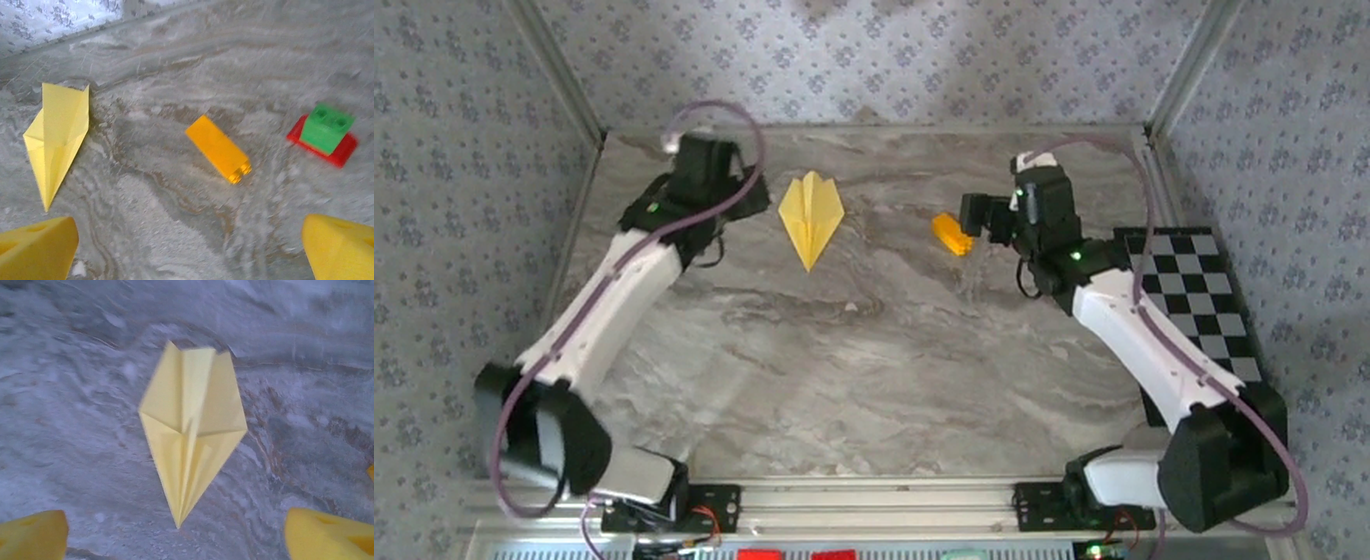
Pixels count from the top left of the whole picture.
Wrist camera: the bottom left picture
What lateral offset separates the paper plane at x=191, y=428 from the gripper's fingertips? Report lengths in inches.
0.7in right or so.
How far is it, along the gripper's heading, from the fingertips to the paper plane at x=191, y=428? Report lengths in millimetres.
About 179mm along the axis.
